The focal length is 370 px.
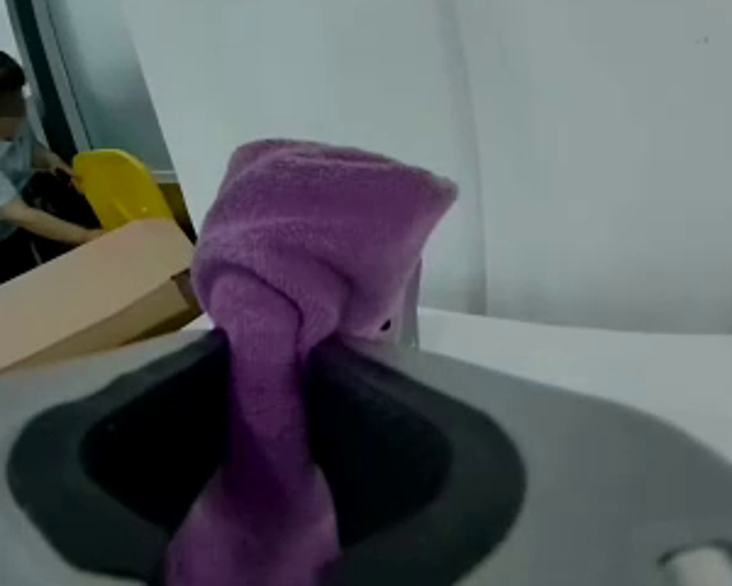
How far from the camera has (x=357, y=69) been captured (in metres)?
0.289

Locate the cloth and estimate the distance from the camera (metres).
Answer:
(291,343), 0.103 metres

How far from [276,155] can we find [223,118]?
1.048 feet

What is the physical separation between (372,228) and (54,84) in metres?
1.423

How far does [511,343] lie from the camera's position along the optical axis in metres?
0.339

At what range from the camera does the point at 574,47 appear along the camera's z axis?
0.765 feet

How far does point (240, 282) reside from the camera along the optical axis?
99 mm

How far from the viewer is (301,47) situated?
28.6 centimetres

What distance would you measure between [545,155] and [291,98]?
23.8 centimetres

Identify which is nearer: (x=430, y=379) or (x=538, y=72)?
(x=430, y=379)

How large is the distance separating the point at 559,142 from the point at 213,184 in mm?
368

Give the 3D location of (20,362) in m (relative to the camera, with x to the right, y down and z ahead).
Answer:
(-0.354, 0.109, 0.306)

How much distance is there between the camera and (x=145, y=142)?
2.903 feet

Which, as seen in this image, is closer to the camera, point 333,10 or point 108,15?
point 333,10

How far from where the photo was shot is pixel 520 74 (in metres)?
0.258

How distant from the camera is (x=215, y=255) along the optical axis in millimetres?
98

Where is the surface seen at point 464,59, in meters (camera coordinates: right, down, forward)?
(0.090, -0.177, 0.262)

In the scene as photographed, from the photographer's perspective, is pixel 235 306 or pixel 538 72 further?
pixel 538 72
